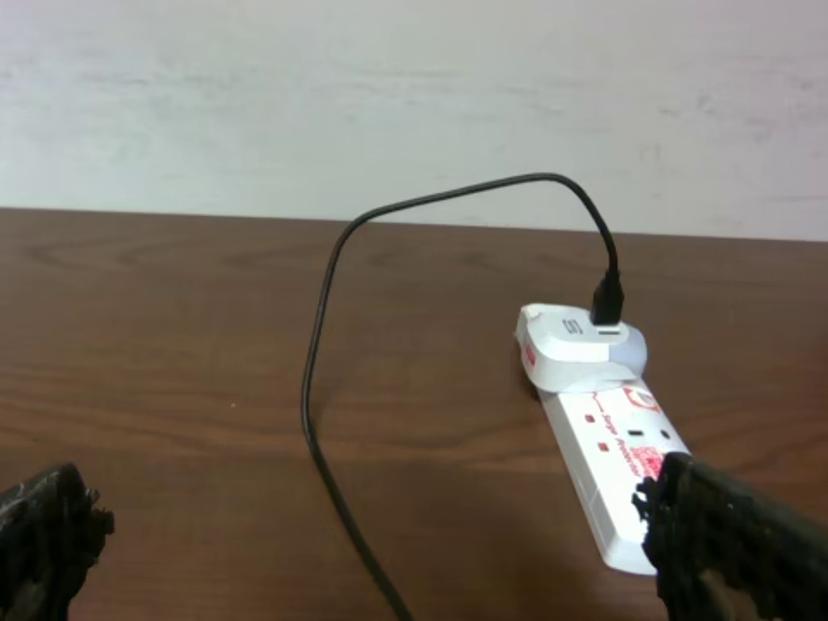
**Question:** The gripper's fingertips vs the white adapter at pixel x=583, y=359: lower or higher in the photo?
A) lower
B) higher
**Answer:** A)

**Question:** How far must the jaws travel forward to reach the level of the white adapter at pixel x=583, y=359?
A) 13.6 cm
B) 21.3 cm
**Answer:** B)

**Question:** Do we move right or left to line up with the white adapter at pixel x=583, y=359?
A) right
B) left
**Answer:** A)

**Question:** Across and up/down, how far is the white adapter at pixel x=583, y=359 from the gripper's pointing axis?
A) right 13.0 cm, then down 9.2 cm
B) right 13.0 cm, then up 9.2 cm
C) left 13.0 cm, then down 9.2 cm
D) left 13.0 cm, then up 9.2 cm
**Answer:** A)

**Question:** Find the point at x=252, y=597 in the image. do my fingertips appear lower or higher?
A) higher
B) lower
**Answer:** A)

